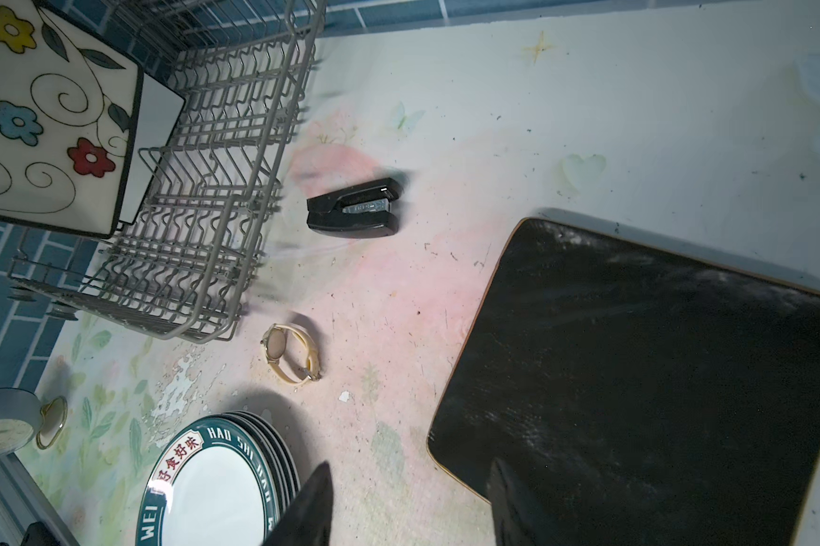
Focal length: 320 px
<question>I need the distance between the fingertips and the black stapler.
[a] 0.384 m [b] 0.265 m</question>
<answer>b</answer>
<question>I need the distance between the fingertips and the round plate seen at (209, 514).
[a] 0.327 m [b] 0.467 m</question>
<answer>a</answer>
